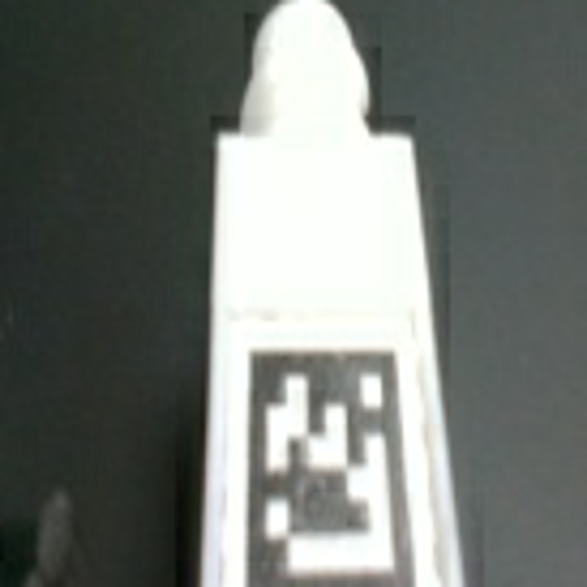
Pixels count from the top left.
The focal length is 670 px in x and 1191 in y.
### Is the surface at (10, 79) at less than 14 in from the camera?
yes

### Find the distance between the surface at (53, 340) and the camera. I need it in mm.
The surface at (53, 340) sits about 125 mm away.

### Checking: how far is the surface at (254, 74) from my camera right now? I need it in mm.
Approximately 119 mm.

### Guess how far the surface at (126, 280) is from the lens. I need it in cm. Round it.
That's 13 cm.

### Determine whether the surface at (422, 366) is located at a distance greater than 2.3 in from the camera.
yes

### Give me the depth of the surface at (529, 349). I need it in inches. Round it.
About 5 in.

